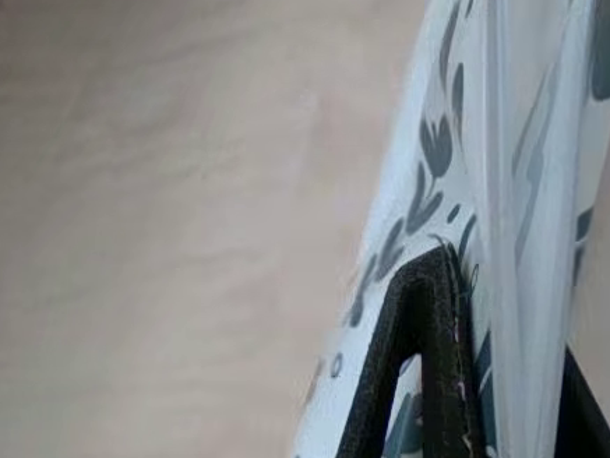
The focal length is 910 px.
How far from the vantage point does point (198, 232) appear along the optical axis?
326mm

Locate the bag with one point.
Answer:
(528, 74)

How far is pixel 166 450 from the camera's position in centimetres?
28.2

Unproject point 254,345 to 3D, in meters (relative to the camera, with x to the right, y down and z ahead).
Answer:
(-0.015, 0.036, 0.285)

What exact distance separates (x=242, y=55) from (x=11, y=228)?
0.119 meters

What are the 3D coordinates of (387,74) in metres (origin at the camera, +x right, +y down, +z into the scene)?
(0.029, -0.052, 0.317)

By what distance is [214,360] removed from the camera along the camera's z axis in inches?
11.43

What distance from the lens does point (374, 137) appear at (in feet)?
1.000

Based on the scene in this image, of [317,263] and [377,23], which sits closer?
[317,263]

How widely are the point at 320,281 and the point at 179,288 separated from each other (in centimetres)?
5.7

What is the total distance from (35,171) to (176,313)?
0.408ft

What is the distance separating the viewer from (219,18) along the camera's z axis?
386mm

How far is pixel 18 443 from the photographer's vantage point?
0.321 metres

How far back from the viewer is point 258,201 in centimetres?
31.7

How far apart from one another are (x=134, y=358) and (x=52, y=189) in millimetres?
106

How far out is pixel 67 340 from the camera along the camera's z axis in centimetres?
33.4
